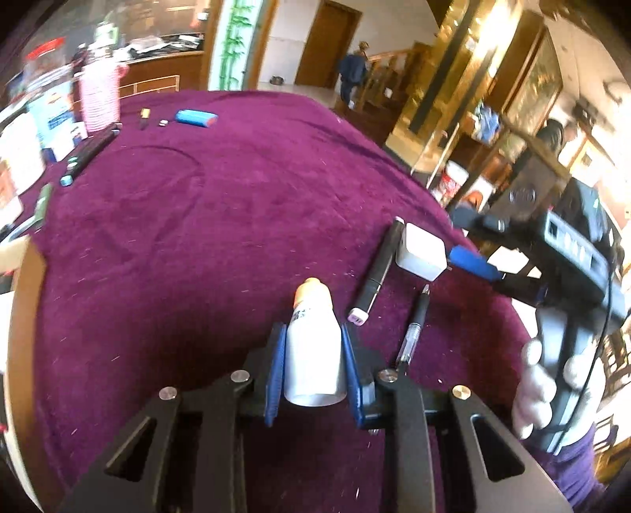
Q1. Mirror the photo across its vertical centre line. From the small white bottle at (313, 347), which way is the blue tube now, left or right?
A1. Right.

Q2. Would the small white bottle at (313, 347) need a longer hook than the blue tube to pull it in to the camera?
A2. No.

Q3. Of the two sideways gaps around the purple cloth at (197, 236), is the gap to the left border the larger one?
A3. No.

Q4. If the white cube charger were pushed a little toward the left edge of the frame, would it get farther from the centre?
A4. No.

